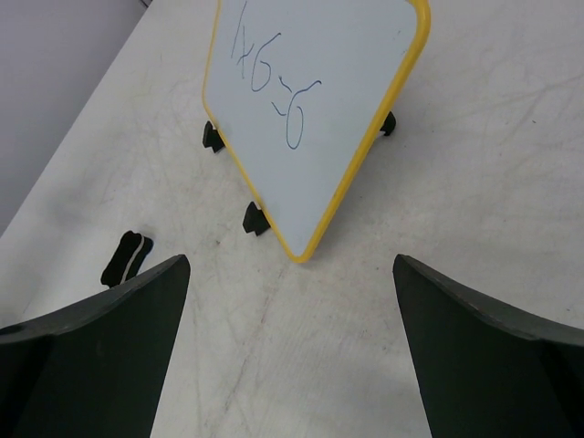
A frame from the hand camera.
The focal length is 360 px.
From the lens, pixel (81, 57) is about 72.8 centimeters away.
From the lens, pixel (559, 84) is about 28.6 centimeters away.
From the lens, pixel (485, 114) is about 30.4 centimeters away.
